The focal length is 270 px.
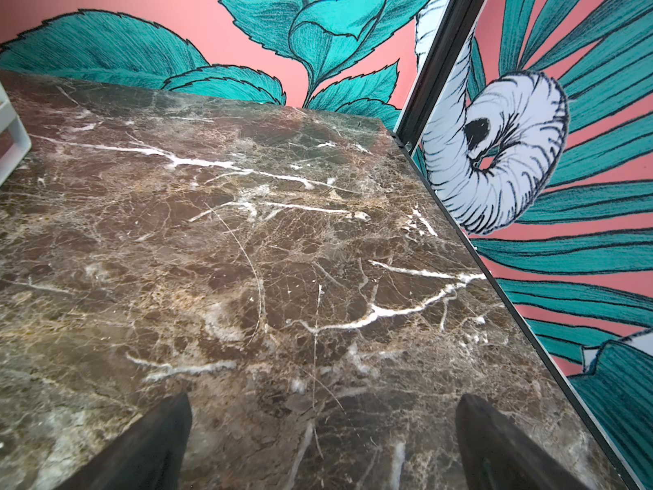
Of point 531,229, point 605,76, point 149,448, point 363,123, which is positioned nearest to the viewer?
point 149,448

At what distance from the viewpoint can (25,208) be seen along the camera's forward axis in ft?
0.652

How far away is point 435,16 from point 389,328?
40.2 cm

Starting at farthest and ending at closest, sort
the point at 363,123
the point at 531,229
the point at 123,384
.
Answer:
1. the point at 363,123
2. the point at 531,229
3. the point at 123,384

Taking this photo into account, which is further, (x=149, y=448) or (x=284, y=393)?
(x=284, y=393)

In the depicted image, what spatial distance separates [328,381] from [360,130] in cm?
33.5

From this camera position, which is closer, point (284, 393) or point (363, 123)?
point (284, 393)

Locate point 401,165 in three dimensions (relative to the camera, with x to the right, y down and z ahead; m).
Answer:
(0.099, -0.096, 0.367)

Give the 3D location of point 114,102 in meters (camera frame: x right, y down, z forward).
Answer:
(-0.240, -0.150, 0.311)

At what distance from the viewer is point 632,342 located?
0.223m

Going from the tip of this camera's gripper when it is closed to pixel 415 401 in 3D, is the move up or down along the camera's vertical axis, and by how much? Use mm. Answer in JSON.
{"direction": "down", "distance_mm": 41}

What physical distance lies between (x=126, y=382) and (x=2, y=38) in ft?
1.314

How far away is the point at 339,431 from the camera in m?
0.154

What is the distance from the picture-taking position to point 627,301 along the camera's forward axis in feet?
0.743

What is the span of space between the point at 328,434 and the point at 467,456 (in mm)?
89

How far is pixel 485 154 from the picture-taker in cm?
35.4

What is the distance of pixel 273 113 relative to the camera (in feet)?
1.241

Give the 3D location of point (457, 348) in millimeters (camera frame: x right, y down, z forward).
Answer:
(99, 73, 208)

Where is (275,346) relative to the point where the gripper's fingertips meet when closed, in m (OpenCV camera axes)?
(-0.030, 0.009, 0.084)

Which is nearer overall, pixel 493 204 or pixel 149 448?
pixel 149 448

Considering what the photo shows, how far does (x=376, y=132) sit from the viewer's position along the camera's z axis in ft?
1.358

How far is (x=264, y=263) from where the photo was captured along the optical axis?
0.710 ft

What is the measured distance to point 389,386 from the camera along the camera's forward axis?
0.581 ft

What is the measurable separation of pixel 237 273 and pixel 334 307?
77 mm

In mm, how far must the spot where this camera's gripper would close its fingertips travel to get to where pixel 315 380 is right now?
81

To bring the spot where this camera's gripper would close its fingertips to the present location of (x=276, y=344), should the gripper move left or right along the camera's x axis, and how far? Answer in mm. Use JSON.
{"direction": "left", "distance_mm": 30}

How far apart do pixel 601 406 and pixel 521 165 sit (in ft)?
0.743
